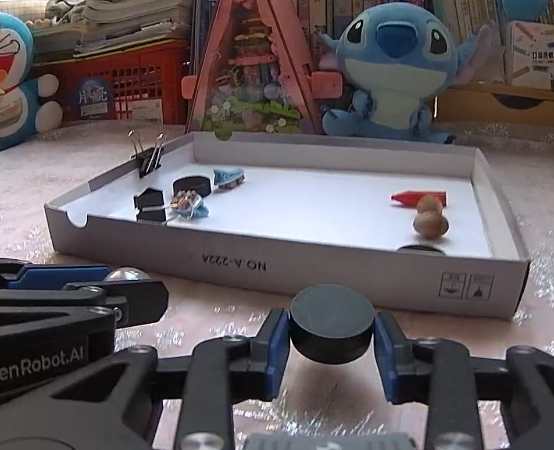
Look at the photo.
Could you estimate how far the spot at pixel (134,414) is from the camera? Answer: About 7.1 centimeters.
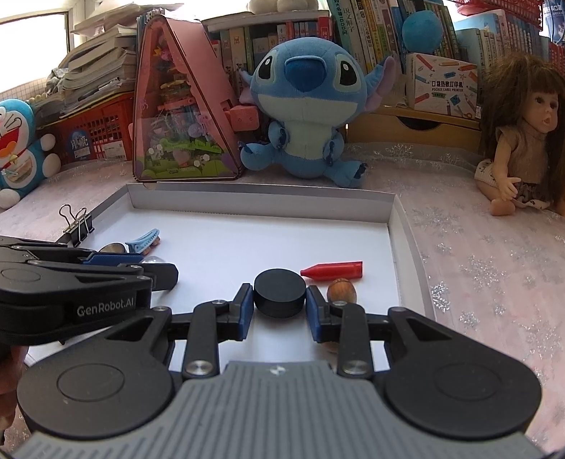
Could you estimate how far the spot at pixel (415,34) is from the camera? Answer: About 30.2 centimeters.
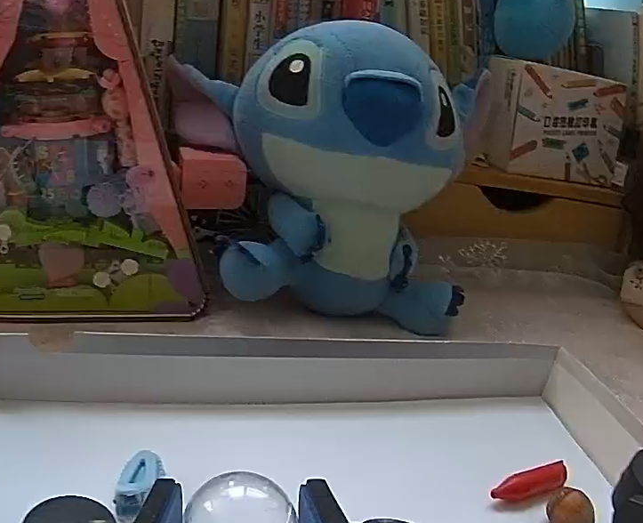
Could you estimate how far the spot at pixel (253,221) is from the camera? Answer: About 42.6 centimeters.
